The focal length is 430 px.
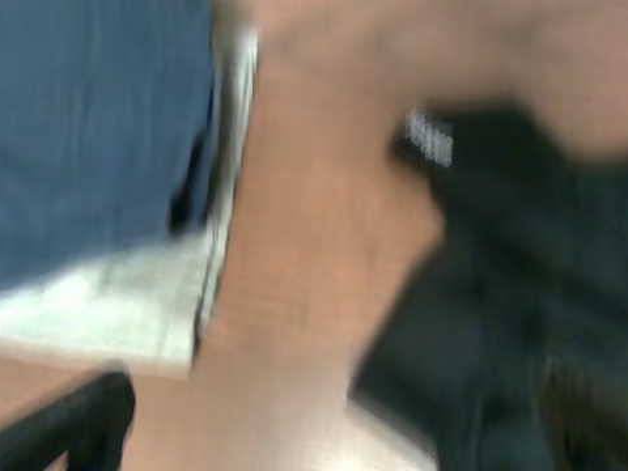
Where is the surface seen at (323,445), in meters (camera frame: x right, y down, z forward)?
(0.007, 0.152, 0.307)

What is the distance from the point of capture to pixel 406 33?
339mm

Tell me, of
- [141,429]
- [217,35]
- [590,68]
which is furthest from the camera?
[217,35]

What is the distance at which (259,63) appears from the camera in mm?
368

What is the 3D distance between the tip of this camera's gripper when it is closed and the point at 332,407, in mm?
234

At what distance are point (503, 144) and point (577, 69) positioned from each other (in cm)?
7.9

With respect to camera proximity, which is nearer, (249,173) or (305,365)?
(305,365)

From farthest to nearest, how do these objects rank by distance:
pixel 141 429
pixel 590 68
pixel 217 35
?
1. pixel 217 35
2. pixel 141 429
3. pixel 590 68

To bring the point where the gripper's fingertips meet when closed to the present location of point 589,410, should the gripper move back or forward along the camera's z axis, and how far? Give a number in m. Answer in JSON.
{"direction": "back", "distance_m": 0.022}

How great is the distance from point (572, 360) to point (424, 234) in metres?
0.130

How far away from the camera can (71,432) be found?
75 millimetres

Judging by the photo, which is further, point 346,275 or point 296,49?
point 296,49

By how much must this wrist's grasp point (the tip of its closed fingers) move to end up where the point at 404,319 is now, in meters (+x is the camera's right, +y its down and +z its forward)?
(0.062, 0.027, 0.210)

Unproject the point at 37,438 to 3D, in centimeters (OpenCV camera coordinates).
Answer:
(-4.2, 3.1, 6.7)

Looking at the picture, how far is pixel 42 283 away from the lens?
327 millimetres

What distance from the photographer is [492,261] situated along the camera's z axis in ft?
0.967

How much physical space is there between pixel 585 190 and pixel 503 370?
0.455ft

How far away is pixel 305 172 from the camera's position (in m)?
0.343

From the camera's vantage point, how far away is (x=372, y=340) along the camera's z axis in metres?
0.310

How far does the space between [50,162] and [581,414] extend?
34.7cm

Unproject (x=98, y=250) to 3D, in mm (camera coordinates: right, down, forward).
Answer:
(-150, 11, 304)

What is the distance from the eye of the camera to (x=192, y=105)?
0.306 m

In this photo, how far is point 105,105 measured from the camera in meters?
0.316

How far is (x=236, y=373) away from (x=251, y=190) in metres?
0.146

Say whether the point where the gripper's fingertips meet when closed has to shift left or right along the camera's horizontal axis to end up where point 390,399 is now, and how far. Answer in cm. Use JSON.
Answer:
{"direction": "right", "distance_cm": 5.1}

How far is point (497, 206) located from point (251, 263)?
19.1 centimetres
